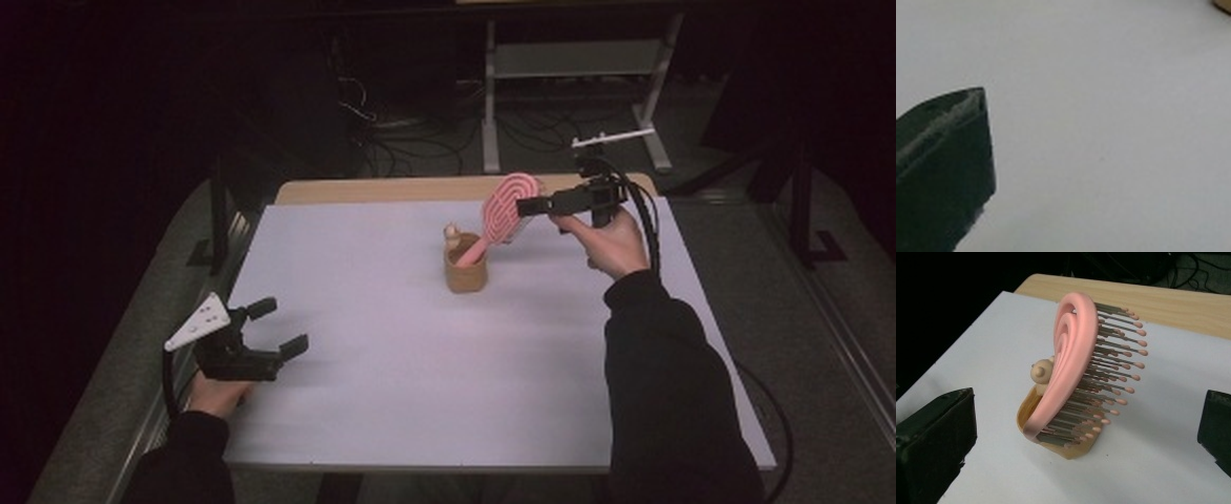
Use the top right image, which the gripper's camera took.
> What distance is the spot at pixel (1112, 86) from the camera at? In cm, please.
26.3
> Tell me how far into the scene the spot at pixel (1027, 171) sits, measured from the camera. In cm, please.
21.2
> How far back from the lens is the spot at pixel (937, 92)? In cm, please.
26.2
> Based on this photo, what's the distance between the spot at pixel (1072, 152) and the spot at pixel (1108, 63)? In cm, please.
8.2
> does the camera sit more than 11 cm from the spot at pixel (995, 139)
yep
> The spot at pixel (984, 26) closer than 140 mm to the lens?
nope
